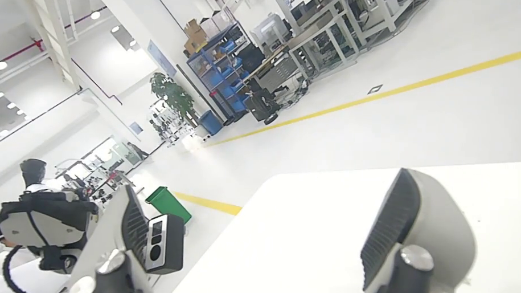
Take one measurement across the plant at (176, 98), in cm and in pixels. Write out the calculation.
Real size ≈ 138.1 cm
Opposite edges: (152, 75), (196, 117)
Size in pixels = √((196 - 152)² + (117 - 75)²) = 61 px
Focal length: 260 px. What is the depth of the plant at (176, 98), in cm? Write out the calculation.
Depth = focal length × real size / size in pixels = 260 × 138.1 / 61 = 588.6 cm
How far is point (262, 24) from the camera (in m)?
4.275
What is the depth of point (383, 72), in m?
2.661
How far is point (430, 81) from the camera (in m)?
1.950
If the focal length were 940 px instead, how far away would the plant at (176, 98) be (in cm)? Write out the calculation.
Depth = focal length × real size / size in pixels = 940 × 138.1 / 61 = 2128.1 cm
